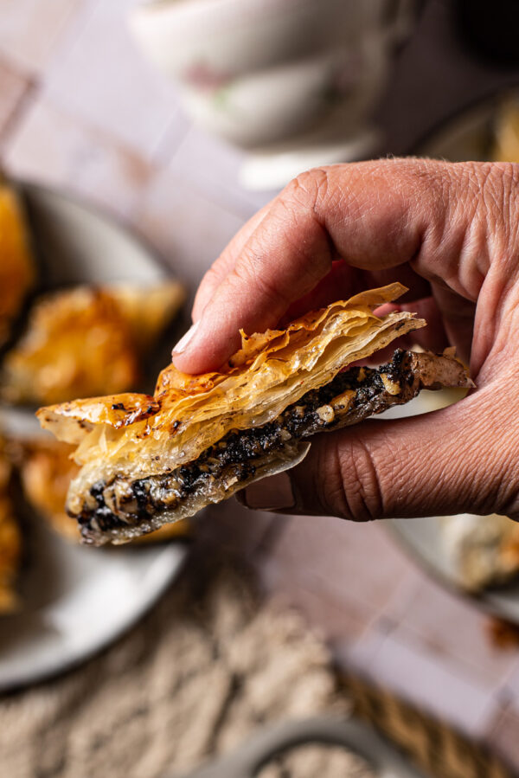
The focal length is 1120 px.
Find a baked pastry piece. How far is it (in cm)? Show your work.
Location: (238, 415)
Edges: (68, 495), (421, 325)
Apparent size = √((421 − 68)² + (495 − 325)²) = 392 px
Physical size ≈ 9.0 cm
Distance from the camera = focal length × physical size / apparent size = 1120 × 9.0 / 392 = 25.7 cm
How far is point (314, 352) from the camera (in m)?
0.25
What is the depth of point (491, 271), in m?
0.28
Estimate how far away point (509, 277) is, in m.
0.28
